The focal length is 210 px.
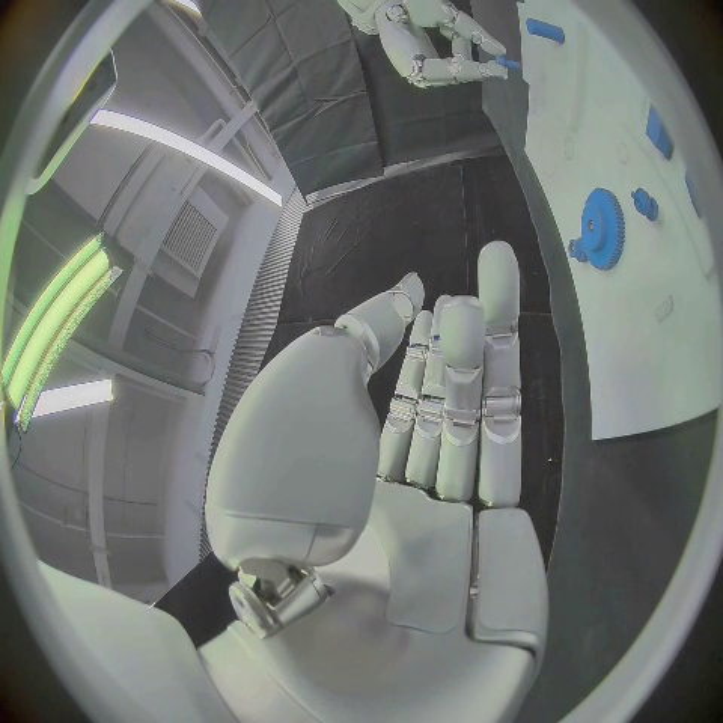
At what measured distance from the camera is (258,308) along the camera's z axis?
1254 millimetres

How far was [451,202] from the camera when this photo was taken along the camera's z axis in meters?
0.790

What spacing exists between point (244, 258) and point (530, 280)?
6.723 ft

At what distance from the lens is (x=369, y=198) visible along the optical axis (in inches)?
41.45

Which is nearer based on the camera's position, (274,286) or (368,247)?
(368,247)

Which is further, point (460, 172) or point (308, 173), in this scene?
point (308, 173)

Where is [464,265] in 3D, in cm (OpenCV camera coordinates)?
(37.4, -29.5, 68.9)

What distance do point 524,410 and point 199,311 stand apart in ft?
7.454

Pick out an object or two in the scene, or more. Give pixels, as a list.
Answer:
- gear [603, 228]

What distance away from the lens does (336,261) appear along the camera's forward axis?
101.0 cm

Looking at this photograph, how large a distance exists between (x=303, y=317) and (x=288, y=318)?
0.386 feet

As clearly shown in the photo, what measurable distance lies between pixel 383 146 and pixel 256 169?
2076mm

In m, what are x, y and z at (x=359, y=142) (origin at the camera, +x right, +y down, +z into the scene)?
(-0.034, -0.984, 0.890)

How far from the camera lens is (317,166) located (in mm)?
1035

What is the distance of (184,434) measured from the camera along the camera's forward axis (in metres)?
1.273

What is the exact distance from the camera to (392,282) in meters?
0.815

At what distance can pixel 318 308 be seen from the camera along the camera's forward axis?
97.2cm

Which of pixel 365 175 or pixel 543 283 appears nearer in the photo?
pixel 543 283
